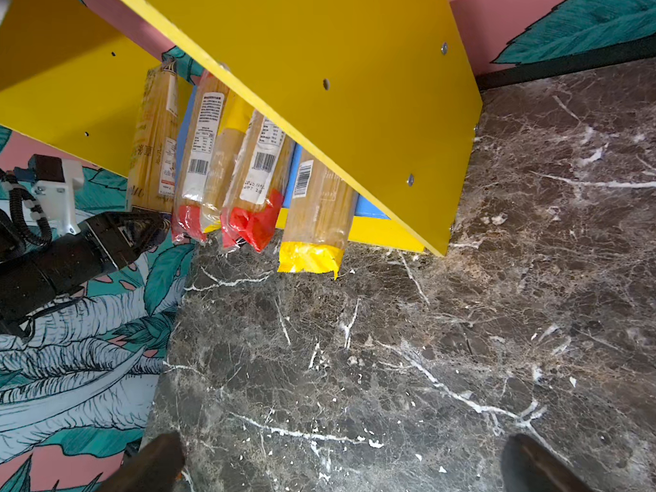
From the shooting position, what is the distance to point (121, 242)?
1.397 feet

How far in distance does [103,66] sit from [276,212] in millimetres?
394

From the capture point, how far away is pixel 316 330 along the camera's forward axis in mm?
501

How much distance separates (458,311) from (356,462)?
225 mm

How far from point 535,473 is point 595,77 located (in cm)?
44.4

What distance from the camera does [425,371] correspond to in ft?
1.269

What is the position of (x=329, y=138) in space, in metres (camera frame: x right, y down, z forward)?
(0.001, -0.064, 0.214)

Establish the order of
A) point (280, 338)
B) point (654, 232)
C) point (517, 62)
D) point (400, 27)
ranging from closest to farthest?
1. point (400, 27)
2. point (654, 232)
3. point (517, 62)
4. point (280, 338)

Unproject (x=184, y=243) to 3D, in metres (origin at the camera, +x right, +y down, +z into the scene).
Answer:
(-0.357, -0.004, 0.819)

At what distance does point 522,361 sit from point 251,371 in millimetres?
421

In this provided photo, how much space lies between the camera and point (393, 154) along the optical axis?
27.4 cm

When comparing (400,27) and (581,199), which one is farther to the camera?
(581,199)

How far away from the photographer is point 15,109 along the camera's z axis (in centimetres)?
46.0

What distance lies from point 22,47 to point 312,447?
64.8cm

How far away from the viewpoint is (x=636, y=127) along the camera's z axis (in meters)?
0.327

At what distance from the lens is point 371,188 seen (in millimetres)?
259

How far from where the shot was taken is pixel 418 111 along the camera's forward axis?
0.293 meters

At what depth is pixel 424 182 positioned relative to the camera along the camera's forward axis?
33.0cm

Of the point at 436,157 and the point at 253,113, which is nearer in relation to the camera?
the point at 436,157

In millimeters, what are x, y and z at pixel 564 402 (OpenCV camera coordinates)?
(232, 144, 301)

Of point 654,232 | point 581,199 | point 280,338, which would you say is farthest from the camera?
point 280,338

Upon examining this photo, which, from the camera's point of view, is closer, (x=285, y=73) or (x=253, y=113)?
(x=285, y=73)

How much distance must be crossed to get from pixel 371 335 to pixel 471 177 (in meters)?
0.236
